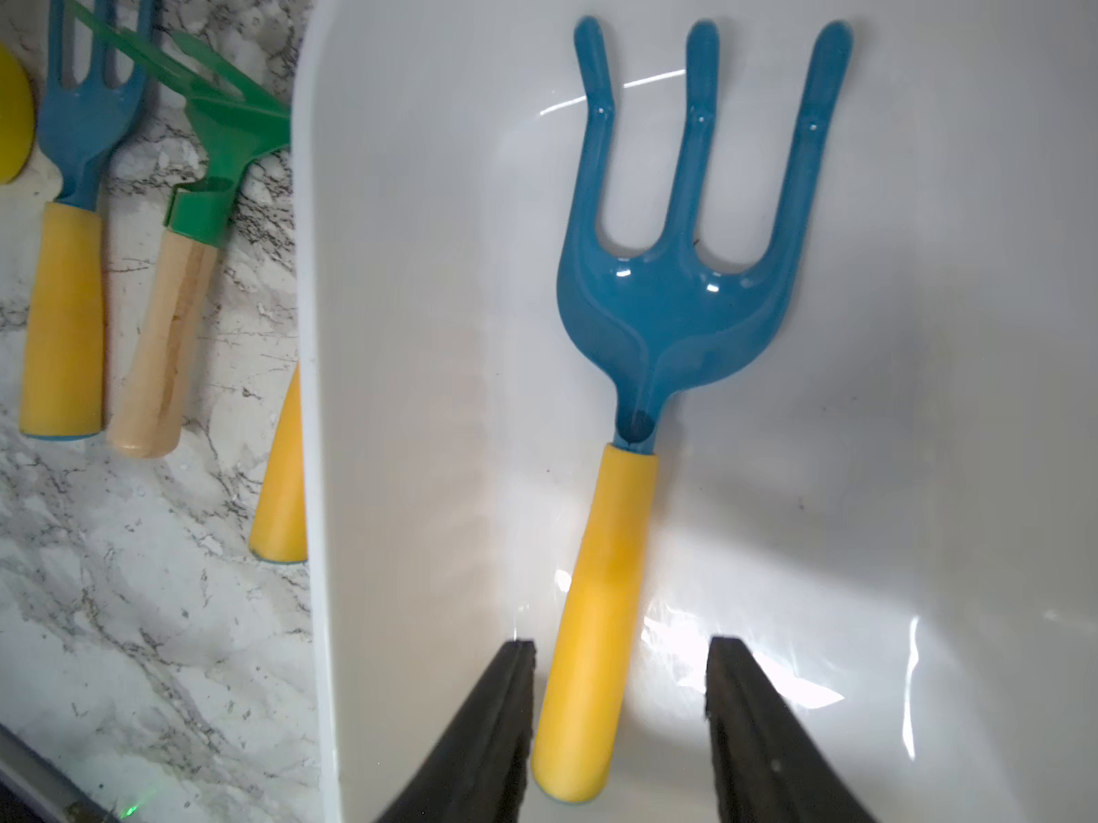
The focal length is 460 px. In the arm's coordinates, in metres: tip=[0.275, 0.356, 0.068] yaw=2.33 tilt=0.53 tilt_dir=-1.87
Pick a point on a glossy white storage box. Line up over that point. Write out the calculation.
Glossy white storage box: pixel (937, 512)
Going straight down, the gripper lands at: (643, 607)
Gap right in the image ~ 0.078 m
Gap up in the image ~ 0.024 m
Image right, in the arm's axes = (cos(yaw), sin(yaw)) = (cos(2.33), sin(2.33)) = (-0.688, 0.725)
Image up, in the arm's axes = (-sin(yaw), cos(yaw)) = (-0.725, -0.688)
Move = gap right * image right + gap up * image up = 0.078 * (-0.688, 0.725) + 0.024 * (-0.725, -0.688) = (-0.071, 0.040) m
Target = tip + move = (0.275, 0.356) + (-0.071, 0.040) = (0.204, 0.396) m
Length of the move = sqrt((-0.071)**2 + 0.040**2) = 0.081 m
Lined up to begin with (within 0.02 m)? 0.081 >= 0.02, so no
